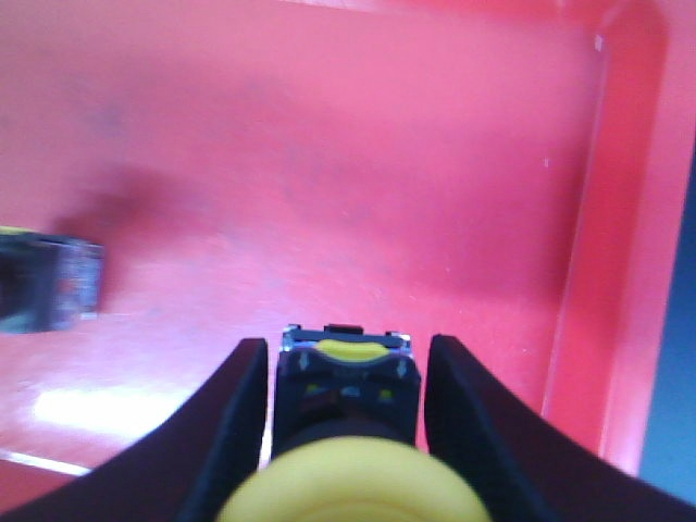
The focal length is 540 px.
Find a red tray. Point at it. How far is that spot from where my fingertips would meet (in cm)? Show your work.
Where the fingertips would meet: at (347, 378), depth ≈ 12.0 cm
Red tray: at (464, 168), depth ≈ 22.3 cm
Ahead = object depth - fingertip depth = 22.3 - 12.0 = 10.3 cm
Right of the fingertips ≈ 4.9 cm
Down from the fingertips ≈ -6.2 cm
Distance = √(ahead² + right² + down²) = √(10.3² + 4.9² + (-6.2)²) = 13.0 cm
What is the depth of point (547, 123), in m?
0.222
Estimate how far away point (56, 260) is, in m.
0.196
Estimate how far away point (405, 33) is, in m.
0.226
